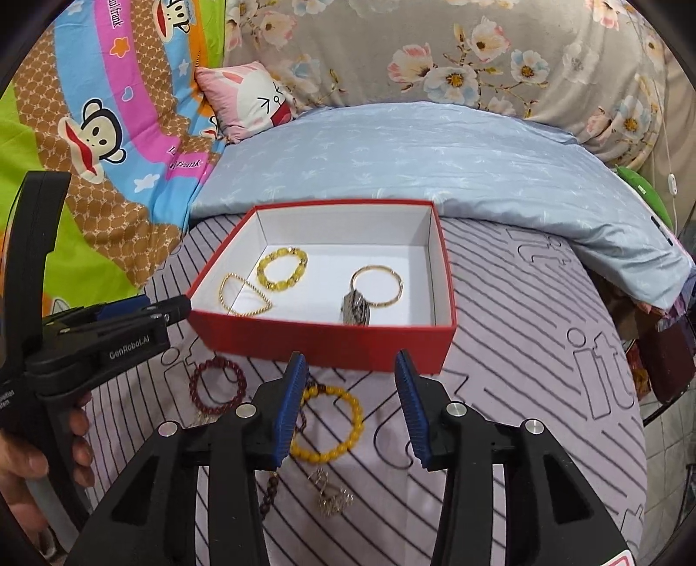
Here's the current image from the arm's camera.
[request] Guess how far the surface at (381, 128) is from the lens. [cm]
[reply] 68.1 cm
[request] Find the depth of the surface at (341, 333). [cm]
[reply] 18.3 cm
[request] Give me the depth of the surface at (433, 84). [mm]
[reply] 786 mm
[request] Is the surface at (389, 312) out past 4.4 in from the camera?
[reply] yes
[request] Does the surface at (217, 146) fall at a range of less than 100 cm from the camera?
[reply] yes
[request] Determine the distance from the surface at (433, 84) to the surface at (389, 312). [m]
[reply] 1.026 m
